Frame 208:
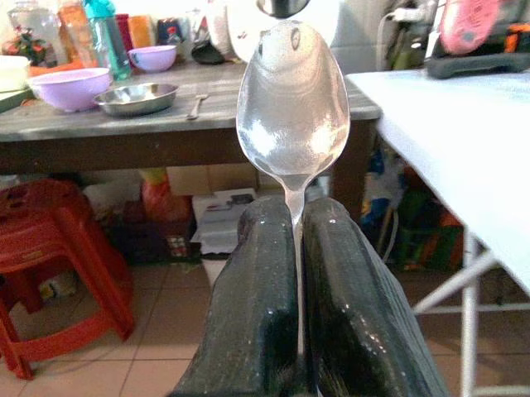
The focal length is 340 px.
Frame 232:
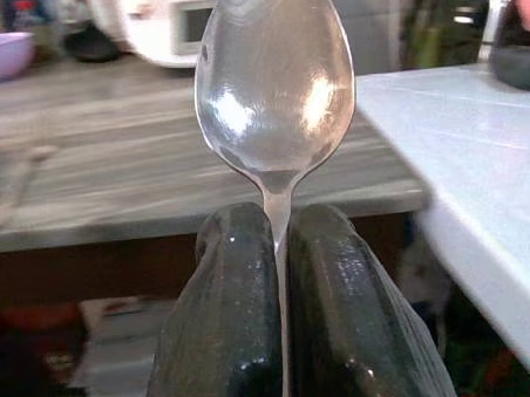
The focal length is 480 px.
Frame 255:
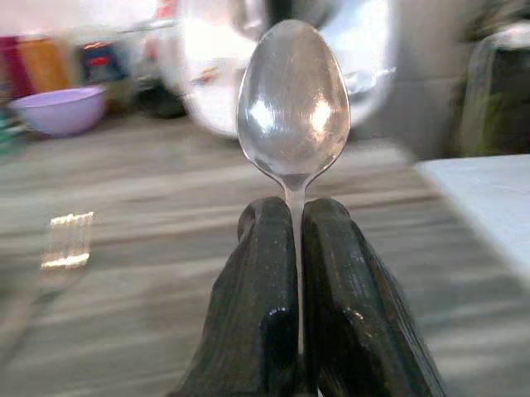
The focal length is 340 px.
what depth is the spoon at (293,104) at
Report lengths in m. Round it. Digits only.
0.12
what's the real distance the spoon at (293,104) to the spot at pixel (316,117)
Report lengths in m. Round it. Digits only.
0.01
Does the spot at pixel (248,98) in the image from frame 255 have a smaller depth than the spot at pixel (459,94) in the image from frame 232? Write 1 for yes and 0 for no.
1
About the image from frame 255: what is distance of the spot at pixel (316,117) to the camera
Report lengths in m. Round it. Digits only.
0.12
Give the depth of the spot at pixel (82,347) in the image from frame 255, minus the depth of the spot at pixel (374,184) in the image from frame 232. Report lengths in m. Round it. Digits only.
-0.16
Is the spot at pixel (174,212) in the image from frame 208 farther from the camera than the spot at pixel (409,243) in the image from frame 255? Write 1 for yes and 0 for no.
1
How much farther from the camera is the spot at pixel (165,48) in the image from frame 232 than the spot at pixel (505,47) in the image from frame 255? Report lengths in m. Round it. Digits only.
0.18
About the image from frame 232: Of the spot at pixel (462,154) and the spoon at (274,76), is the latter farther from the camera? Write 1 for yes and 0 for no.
0
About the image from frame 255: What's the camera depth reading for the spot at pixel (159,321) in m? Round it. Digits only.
0.19
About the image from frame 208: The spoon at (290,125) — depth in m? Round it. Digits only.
0.12
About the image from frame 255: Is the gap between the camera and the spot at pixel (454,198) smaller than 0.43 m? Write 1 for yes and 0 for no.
1
